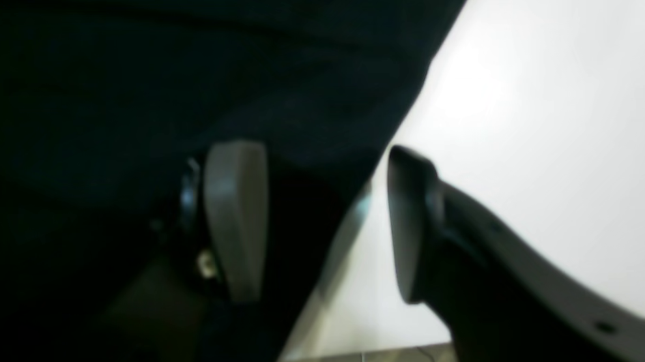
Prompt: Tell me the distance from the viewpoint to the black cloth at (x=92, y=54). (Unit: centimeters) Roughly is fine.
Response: Somewhere near 10cm.

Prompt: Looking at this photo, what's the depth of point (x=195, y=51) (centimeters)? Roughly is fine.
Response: It's 10cm away.

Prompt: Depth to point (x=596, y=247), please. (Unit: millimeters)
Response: 138mm, roughly.

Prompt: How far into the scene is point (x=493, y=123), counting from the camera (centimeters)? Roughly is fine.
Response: I'd say 12cm.

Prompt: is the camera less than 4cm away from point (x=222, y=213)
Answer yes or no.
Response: no

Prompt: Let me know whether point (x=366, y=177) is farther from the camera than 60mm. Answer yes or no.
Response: yes

